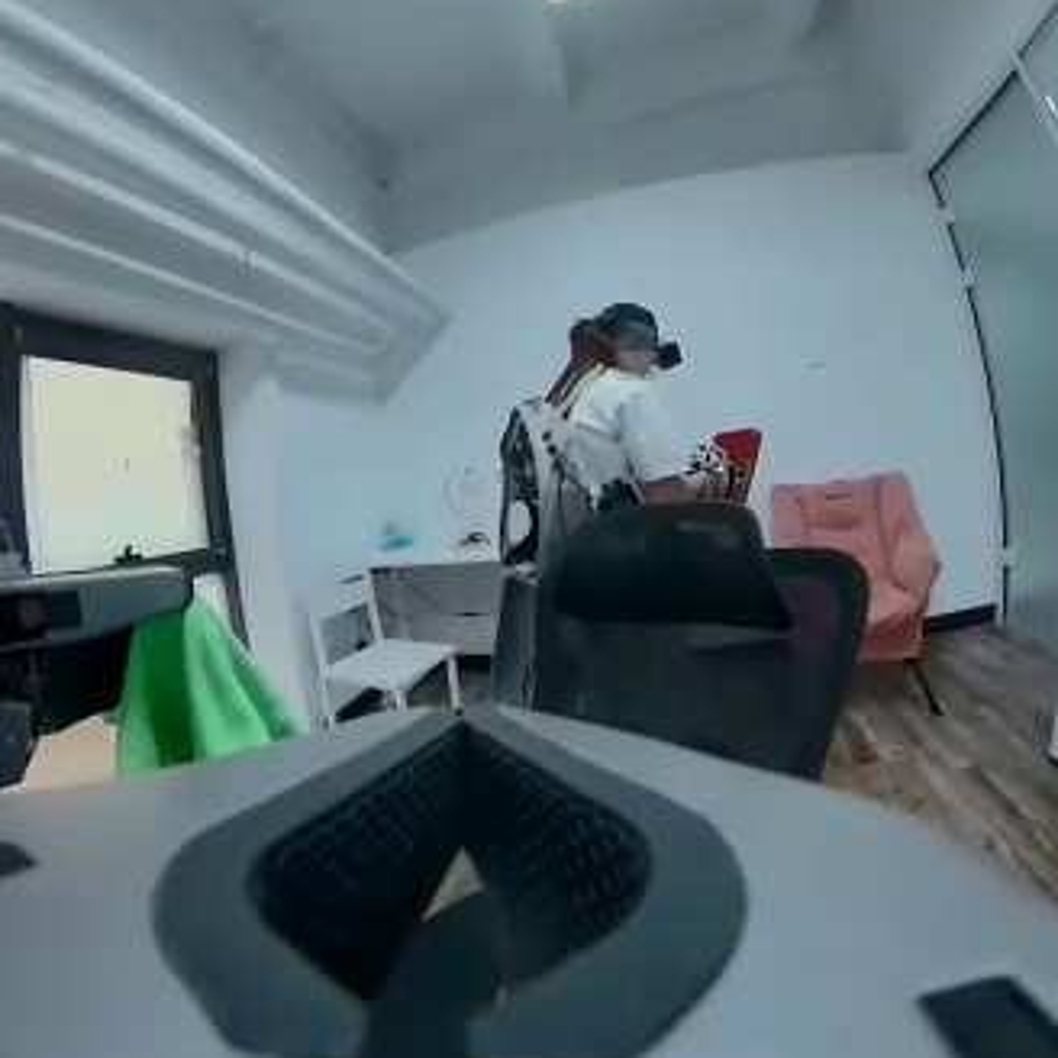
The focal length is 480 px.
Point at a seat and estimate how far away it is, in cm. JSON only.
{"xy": [869, 520], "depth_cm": 186.4}
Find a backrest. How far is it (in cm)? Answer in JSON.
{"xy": [669, 637], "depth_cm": 67.2}
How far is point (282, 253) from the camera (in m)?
1.727
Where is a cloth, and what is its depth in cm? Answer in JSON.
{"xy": [617, 417], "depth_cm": 117.2}
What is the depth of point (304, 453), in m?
2.224
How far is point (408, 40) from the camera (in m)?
2.041
